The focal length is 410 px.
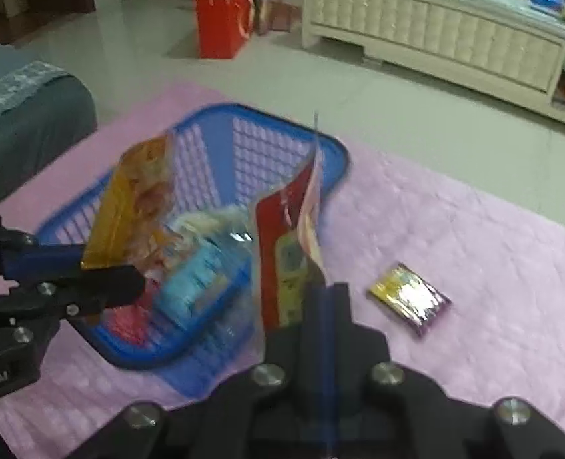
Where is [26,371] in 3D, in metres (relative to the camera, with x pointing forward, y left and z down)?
(0.099, 0.077, 0.044)

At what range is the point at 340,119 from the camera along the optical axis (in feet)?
4.446

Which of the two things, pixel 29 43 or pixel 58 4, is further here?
pixel 58 4

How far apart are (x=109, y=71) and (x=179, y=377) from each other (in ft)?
5.986

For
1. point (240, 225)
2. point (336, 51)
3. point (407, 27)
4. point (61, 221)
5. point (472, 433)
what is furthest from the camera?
point (336, 51)

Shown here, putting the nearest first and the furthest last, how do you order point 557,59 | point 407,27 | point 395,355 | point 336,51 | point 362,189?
point 395,355 → point 362,189 → point 557,59 → point 407,27 → point 336,51

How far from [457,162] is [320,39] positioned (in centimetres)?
98.8

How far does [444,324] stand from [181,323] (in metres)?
0.249

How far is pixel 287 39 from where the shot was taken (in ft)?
6.018

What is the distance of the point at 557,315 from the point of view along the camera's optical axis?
356 millimetres

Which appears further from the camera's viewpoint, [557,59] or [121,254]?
[557,59]

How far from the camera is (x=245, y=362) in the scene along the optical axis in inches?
13.81

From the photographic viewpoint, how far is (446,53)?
139.9cm

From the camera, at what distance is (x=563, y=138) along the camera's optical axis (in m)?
1.255

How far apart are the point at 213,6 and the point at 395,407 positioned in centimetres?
176.0

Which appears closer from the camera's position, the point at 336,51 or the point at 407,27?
the point at 407,27

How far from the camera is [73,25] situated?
7.530ft

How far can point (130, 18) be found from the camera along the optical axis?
2250mm

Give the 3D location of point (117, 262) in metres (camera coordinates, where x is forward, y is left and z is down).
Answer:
(0.159, 0.069, 0.015)

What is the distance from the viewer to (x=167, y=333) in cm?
36.7

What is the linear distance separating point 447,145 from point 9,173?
125.1 centimetres

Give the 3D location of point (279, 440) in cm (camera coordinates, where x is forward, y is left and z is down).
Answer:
(7.3, 0.1, 4.2)

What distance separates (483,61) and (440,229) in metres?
1.236
